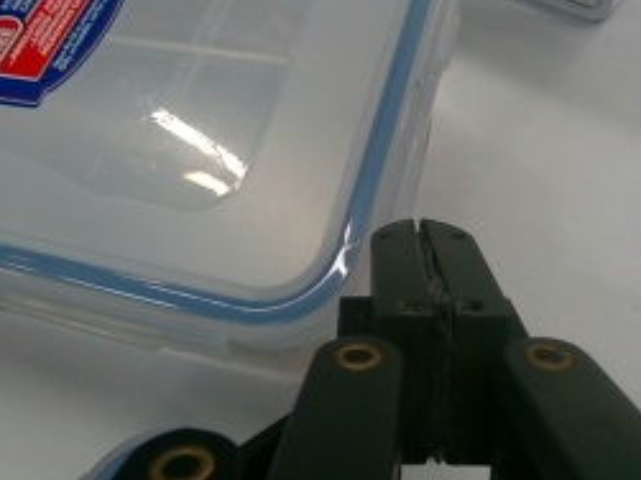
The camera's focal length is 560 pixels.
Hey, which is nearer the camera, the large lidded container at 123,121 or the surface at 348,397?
The surface at 348,397
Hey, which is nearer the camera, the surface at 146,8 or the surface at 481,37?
The surface at 146,8
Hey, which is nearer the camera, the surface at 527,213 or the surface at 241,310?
The surface at 241,310
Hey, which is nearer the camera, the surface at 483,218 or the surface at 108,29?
The surface at 108,29
